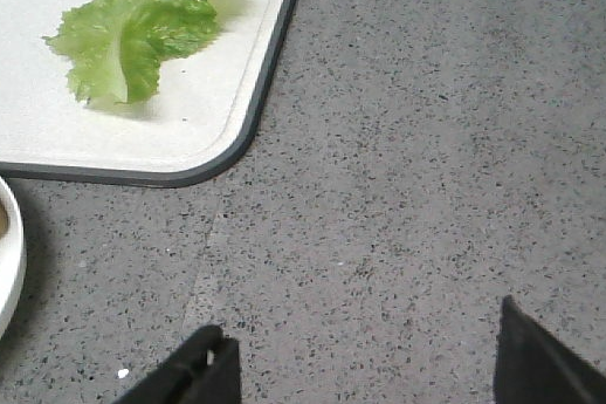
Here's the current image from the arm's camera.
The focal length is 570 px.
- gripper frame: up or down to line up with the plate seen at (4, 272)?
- down
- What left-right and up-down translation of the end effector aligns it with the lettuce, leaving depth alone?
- 5.4in to the left and 2.1in up
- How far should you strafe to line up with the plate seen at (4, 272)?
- 7.1in to the left
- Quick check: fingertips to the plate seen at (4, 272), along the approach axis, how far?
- 6.5in
